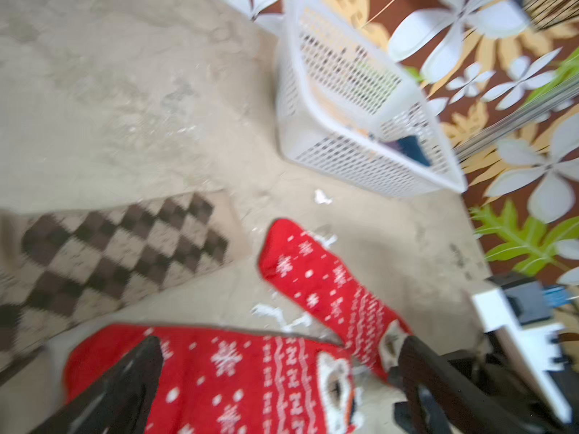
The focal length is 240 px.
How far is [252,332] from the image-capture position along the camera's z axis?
229 millimetres

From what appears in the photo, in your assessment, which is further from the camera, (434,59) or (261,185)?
(434,59)

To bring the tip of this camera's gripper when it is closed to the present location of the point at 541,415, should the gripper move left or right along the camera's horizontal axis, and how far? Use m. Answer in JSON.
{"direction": "right", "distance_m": 0.178}

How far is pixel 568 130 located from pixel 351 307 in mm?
759

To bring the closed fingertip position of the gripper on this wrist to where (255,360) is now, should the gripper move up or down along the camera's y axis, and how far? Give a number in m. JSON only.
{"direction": "down", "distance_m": 0.066}

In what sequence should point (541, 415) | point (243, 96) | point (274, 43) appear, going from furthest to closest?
point (274, 43)
point (243, 96)
point (541, 415)

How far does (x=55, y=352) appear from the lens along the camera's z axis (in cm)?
15.2

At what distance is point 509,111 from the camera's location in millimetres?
693

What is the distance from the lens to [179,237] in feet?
0.715

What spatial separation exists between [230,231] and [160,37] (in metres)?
0.254

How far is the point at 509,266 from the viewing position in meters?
0.647

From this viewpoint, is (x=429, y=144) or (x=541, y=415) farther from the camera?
(x=429, y=144)

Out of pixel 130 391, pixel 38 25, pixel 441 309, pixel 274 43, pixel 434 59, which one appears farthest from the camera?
pixel 434 59

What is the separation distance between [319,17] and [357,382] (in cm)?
48.1

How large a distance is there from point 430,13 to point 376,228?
43.0cm

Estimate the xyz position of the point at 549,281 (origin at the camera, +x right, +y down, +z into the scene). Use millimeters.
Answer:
(603, 141, 580)

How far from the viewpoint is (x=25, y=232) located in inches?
6.21

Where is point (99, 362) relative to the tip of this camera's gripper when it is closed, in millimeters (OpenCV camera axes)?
(-121, 39, 60)

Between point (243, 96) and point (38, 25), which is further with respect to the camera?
point (243, 96)

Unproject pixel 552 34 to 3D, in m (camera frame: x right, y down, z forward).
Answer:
(0.566, -0.367, 0.529)

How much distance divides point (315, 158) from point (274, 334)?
20.8cm

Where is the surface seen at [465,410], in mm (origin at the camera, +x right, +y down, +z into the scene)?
(46, 48, 66)

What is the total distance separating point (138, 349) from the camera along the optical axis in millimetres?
83

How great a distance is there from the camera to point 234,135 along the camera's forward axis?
308 mm

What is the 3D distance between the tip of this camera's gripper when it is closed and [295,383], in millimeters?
148

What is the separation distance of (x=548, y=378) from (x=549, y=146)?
2.368 feet

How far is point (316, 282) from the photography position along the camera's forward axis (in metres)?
0.280
